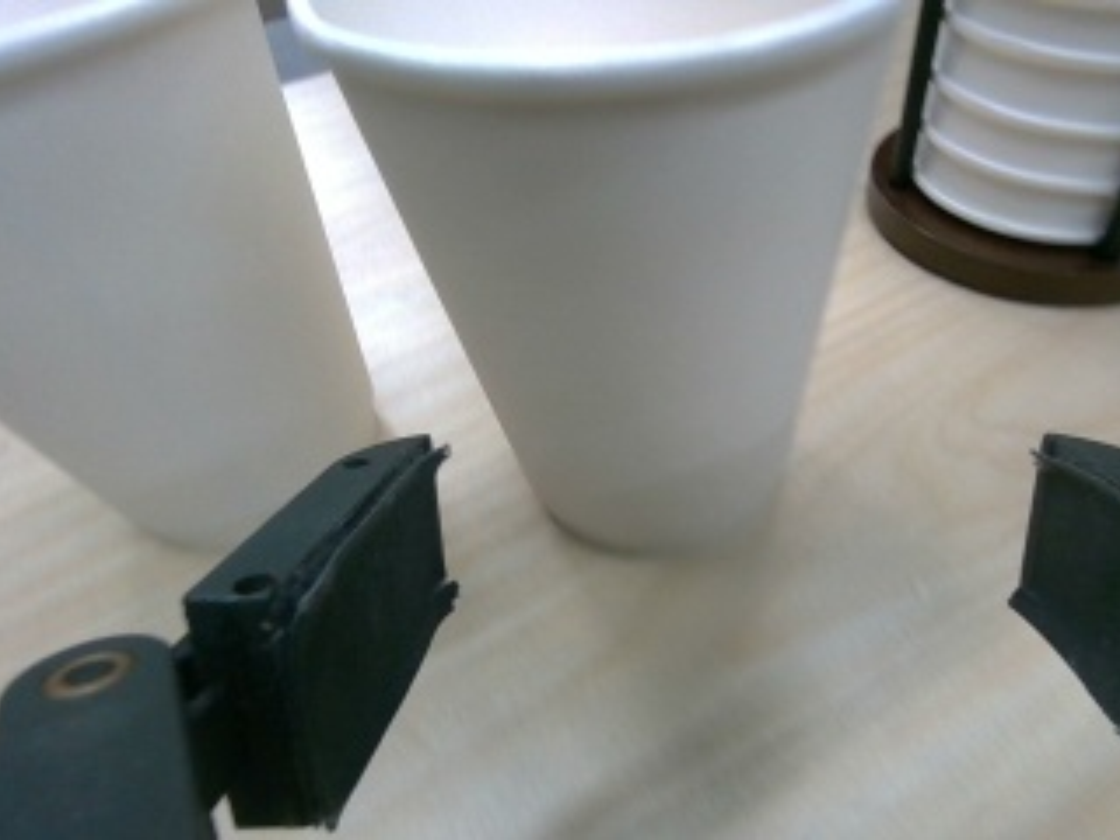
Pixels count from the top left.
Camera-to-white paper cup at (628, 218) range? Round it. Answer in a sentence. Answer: The range from the camera to the white paper cup at (628, 218) is 9 centimetres.
